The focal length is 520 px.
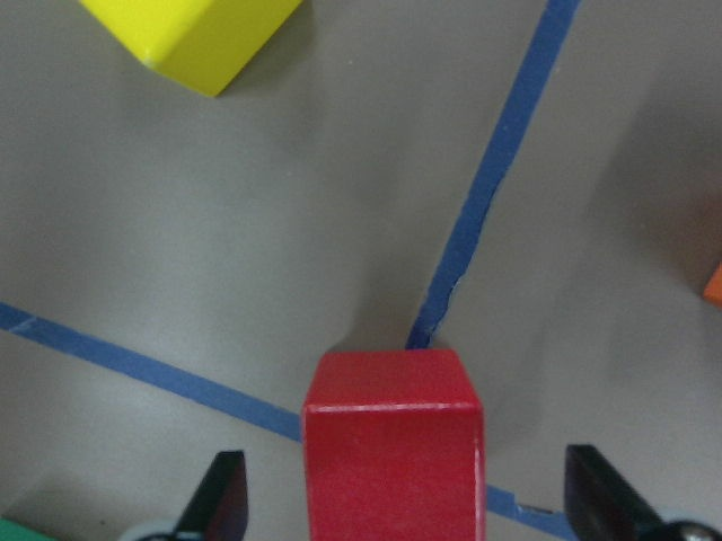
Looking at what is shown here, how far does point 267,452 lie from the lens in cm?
19.7

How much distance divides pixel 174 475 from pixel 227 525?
85 millimetres

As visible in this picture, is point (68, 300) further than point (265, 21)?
Yes

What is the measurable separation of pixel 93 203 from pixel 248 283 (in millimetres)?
62

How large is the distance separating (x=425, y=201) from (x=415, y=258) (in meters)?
0.020

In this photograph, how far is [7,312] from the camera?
0.194 metres

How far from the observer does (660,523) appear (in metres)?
0.109

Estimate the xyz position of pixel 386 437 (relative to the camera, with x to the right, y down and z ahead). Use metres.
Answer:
(0.006, 0.045, 0.141)

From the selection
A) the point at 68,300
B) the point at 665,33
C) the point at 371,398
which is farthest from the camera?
the point at 68,300

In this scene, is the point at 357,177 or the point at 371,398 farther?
the point at 357,177

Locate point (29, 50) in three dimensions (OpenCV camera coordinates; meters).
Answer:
(-0.115, -0.076, 0.179)

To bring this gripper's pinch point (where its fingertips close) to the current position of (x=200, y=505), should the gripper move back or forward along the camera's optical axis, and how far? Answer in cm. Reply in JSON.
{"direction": "back", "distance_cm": 4.4}

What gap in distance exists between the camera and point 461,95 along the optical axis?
17.4 centimetres

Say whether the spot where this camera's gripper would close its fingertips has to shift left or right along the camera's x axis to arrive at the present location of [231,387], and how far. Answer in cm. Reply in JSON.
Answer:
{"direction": "left", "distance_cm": 6.0}

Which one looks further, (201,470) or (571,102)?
(201,470)

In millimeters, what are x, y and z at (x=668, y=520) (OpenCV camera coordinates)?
(112, 91, 191)

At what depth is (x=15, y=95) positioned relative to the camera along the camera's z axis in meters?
0.182

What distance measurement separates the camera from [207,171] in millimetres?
182

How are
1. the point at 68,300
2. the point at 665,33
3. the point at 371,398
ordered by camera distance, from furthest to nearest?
the point at 68,300 > the point at 665,33 > the point at 371,398

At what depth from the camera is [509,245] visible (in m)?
0.180

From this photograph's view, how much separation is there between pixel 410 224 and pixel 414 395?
0.201ft

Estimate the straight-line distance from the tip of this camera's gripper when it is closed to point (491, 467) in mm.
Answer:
50

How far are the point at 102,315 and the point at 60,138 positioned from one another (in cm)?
6.4

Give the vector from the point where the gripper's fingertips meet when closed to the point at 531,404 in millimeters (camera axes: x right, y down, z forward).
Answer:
(49, -10, 28)

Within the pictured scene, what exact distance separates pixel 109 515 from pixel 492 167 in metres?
0.195

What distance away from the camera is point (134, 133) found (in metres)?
0.182

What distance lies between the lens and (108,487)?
203 mm
